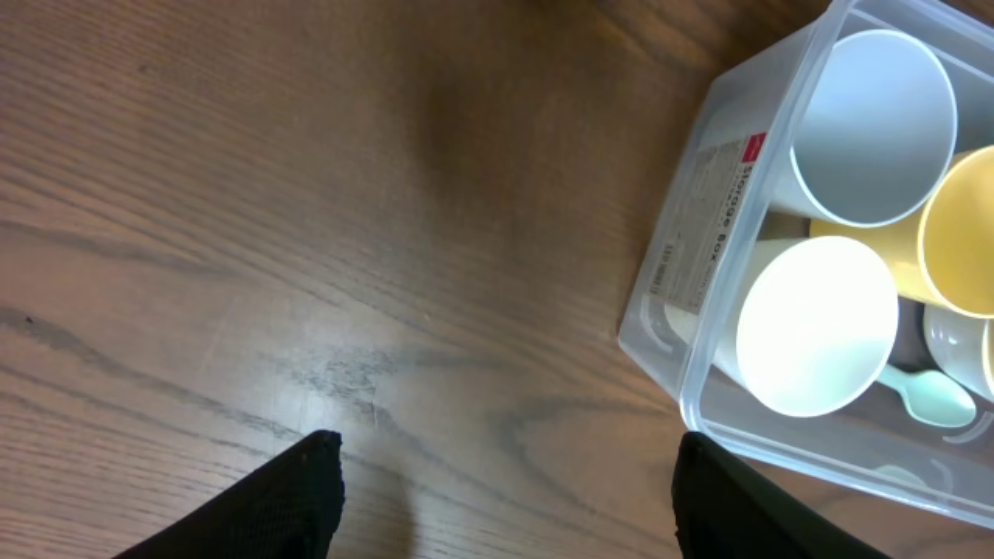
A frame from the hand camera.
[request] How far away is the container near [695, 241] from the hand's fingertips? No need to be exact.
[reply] Distance is 16 cm.
